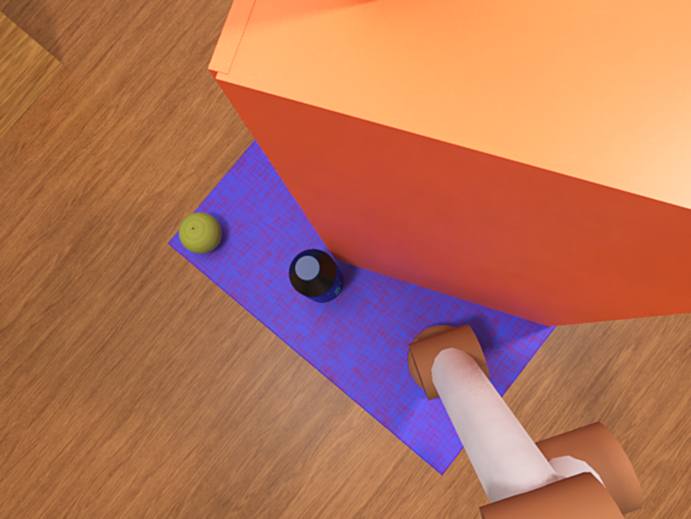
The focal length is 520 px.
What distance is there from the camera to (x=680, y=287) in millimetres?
344

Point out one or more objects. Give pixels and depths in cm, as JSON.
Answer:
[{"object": "bottle", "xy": [316, 276], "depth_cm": 65.2}]

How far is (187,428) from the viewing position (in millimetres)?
1510

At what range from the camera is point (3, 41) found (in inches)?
59.06

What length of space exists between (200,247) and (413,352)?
348 mm

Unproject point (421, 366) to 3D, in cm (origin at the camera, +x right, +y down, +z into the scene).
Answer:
(9.4, 13.1, 64.2)

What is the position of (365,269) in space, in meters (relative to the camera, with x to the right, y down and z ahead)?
(0.031, 0.015, 0.795)

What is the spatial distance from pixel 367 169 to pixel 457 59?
90 millimetres

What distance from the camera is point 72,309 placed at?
1.595m

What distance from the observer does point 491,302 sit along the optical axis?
0.706 meters

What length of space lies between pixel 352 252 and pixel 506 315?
0.265 m

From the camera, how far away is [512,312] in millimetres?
739

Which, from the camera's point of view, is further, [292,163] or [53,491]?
[53,491]

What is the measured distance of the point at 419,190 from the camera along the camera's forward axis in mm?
320

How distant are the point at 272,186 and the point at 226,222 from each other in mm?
92

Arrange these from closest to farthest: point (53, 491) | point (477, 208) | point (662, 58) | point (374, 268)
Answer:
1. point (662, 58)
2. point (477, 208)
3. point (374, 268)
4. point (53, 491)

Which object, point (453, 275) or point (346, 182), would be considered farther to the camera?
point (453, 275)

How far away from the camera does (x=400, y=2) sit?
0.815 feet
